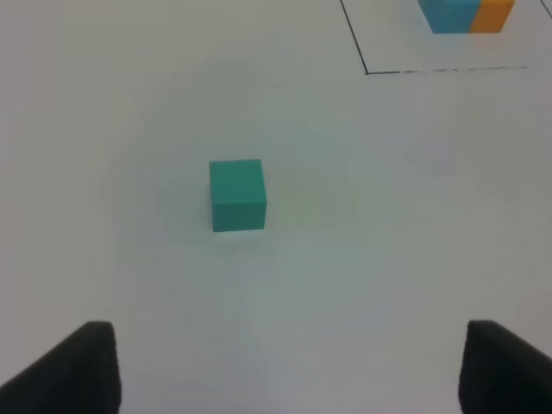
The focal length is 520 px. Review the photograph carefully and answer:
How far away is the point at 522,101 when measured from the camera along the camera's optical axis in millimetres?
519

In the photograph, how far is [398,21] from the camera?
0.579m

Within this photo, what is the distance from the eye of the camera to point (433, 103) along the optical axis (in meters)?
0.508

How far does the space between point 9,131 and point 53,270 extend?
14.5 cm

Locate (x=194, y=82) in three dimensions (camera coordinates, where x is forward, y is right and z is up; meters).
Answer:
(0.495, -0.081, 0.121)

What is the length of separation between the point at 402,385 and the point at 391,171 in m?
0.184

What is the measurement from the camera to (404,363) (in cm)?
35.5

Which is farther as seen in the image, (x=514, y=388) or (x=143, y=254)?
(x=143, y=254)

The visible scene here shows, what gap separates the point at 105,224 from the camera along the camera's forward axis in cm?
39.7

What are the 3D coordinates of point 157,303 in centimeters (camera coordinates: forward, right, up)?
(36.3, -8.5, -6.4)

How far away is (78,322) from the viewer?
0.351 m

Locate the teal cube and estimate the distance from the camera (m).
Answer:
[237, 195], 0.381 m

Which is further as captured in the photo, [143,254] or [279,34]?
[279,34]

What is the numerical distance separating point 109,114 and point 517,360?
427 millimetres

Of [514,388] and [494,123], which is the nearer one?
[514,388]

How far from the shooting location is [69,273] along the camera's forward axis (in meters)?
0.370

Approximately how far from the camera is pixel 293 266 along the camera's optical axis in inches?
15.35

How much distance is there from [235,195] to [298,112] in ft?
0.460
